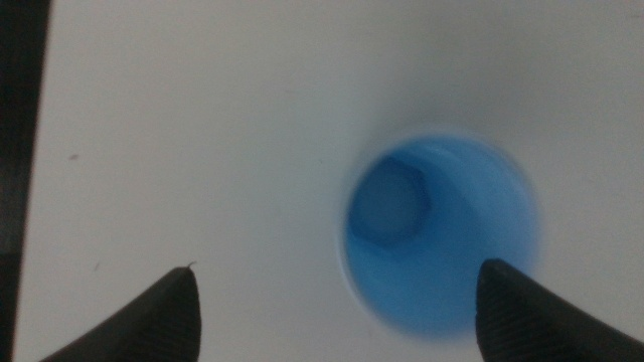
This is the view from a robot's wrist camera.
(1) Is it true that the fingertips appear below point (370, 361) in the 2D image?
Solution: No.
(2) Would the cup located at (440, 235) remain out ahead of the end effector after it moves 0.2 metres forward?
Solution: No.
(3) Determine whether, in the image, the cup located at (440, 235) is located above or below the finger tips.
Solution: Above.
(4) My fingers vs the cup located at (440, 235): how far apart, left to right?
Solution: Right 0.053 metres.
